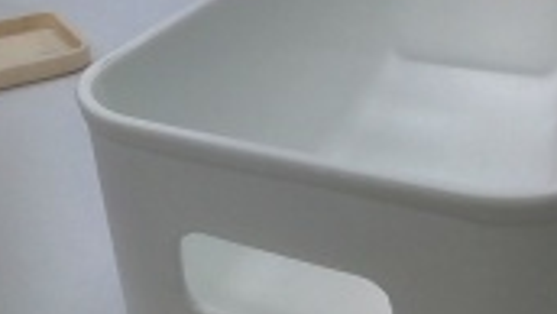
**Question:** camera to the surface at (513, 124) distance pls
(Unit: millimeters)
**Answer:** I'd estimate 328 millimeters.

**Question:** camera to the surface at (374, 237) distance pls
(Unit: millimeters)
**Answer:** I'd estimate 119 millimeters.

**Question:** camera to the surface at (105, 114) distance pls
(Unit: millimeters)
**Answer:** I'd estimate 130 millimeters.

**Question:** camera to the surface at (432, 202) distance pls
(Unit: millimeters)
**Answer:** I'd estimate 111 millimeters.

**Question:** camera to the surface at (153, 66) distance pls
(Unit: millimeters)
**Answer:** I'd estimate 167 millimeters.

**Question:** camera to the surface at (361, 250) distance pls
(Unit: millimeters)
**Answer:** I'd estimate 121 millimeters.

